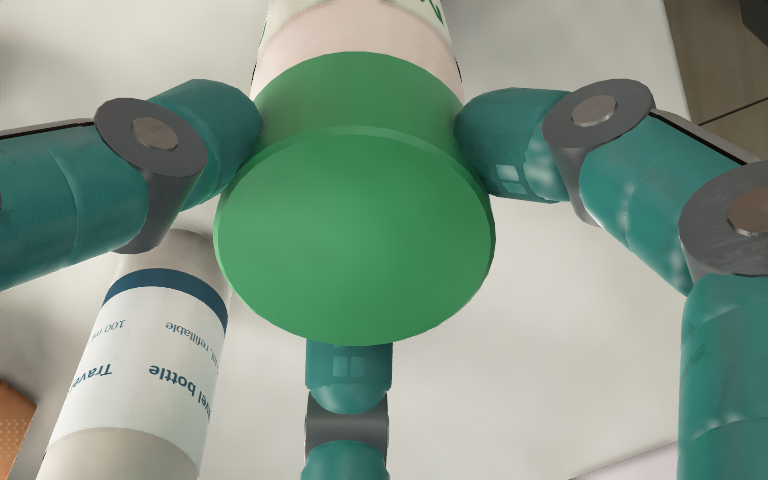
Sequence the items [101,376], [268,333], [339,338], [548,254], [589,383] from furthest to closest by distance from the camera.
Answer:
1. [589,383]
2. [268,333]
3. [548,254]
4. [101,376]
5. [339,338]

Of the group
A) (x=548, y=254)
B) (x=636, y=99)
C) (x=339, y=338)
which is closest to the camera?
(x=636, y=99)

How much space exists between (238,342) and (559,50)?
17.1 cm

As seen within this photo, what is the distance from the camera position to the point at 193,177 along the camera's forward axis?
0.10 m

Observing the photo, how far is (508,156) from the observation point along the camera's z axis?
0.372 feet

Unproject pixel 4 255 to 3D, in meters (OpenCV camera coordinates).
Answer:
(-0.041, 0.002, 0.079)

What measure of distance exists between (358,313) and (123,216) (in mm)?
53

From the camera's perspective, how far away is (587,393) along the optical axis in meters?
0.33

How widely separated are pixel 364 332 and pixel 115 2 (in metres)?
0.14

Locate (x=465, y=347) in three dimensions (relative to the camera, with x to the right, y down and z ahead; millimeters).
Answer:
(35, 46, 309)

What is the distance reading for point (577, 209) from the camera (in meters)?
0.11

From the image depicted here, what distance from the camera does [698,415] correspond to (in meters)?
0.07

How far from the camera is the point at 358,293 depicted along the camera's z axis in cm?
13.1

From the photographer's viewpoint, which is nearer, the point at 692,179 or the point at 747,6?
the point at 692,179

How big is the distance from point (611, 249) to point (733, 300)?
21.5 cm

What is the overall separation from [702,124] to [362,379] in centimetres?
99.1

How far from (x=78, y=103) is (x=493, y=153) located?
0.17 meters

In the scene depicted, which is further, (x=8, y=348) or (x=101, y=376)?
(x=8, y=348)

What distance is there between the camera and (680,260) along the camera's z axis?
8.4 cm

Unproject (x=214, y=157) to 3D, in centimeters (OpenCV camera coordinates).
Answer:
(-2.6, -1.2, 11.0)

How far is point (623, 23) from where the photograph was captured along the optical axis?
222 millimetres

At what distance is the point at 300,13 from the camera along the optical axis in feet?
0.50
